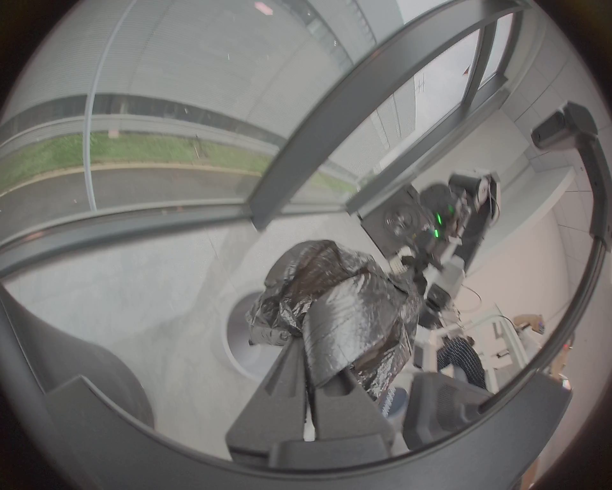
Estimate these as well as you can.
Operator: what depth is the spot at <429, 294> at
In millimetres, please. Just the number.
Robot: 422
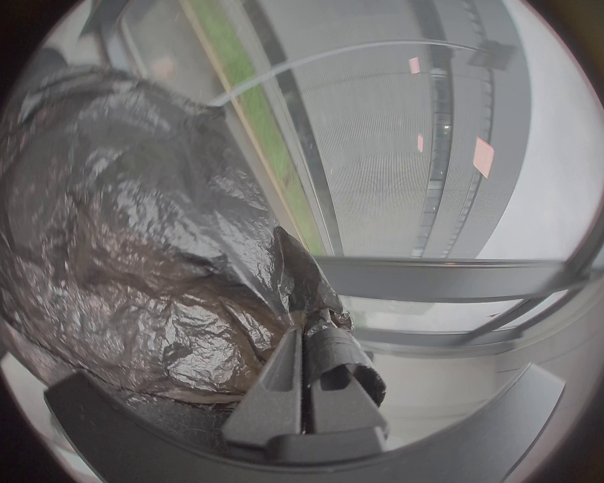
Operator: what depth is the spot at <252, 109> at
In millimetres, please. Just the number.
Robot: 343
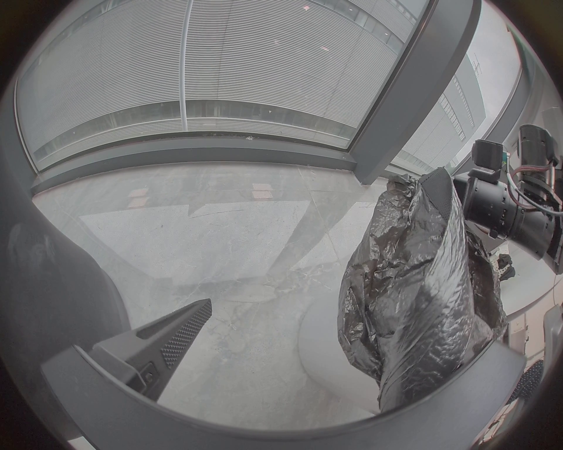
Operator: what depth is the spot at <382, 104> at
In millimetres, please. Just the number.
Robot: 343
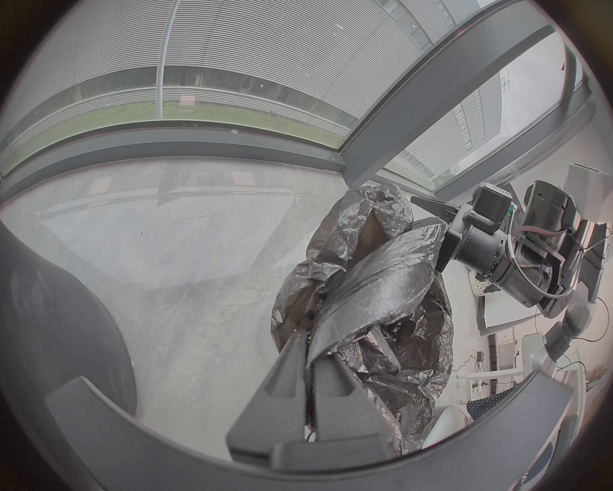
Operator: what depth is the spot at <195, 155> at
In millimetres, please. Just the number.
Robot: 332
